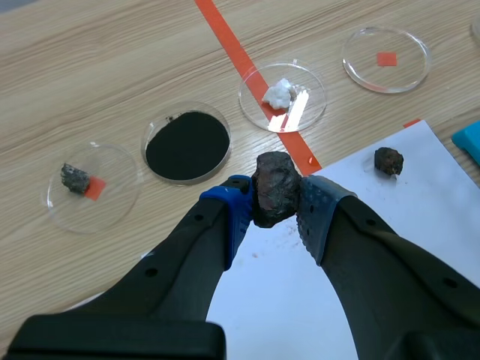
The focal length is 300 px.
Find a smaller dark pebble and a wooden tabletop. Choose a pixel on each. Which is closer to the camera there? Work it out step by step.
Smaller dark pebble: at (389, 159), depth ≈ 26.0 cm
Wooden tabletop: at (112, 67), depth ≈ 34.1 cm
Compare the depths: 26.0 < 34.1
Answer: smaller dark pebble
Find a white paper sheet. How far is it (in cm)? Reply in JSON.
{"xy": [300, 299], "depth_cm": 23.7}
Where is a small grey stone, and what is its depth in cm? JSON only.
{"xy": [73, 178], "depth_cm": 26.5}
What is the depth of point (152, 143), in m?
0.298
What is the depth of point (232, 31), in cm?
35.5
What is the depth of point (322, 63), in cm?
33.0
